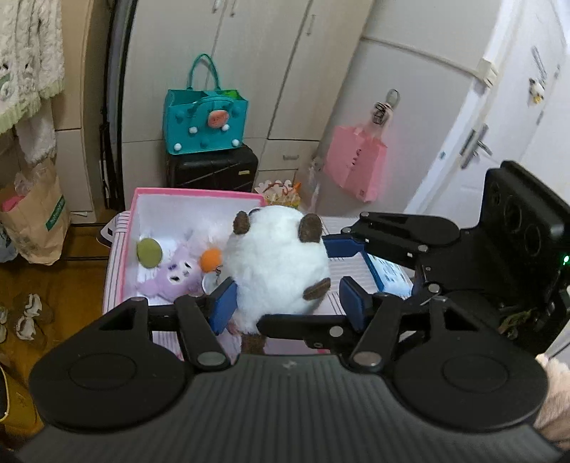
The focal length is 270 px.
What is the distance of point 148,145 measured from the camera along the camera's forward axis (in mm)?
945

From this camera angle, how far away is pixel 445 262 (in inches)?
6.00

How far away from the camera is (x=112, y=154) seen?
3.499 feet

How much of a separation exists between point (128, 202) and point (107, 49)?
712 mm

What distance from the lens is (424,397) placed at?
41 mm

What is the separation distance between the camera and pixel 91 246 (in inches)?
40.49

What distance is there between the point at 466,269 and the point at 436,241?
0.034m

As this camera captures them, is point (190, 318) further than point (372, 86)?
No

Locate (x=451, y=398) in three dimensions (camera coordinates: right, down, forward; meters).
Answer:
(0.035, 0.038, 0.039)

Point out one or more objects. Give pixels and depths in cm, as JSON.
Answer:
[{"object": "blue tissue pack", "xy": [390, 278], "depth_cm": 50.4}, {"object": "white fluffy plush", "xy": [278, 264], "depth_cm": 13.8}, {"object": "teal bag", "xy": [205, 125], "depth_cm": 85.4}, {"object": "hanging pink bag", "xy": [356, 164], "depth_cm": 114.4}, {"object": "orange pom", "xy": [211, 259], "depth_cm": 37.4}, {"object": "black suitcase", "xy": [214, 167], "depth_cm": 93.6}]

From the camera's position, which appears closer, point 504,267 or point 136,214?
point 504,267

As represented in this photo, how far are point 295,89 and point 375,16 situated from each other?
0.603m

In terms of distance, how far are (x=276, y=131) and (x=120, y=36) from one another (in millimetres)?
884

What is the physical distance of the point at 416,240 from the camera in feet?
0.580

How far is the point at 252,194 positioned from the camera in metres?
0.418

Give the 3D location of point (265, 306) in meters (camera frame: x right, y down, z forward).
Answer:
(-0.011, 0.045, 0.135)

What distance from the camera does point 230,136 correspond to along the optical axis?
3.112 feet

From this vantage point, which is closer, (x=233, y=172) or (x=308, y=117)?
(x=233, y=172)
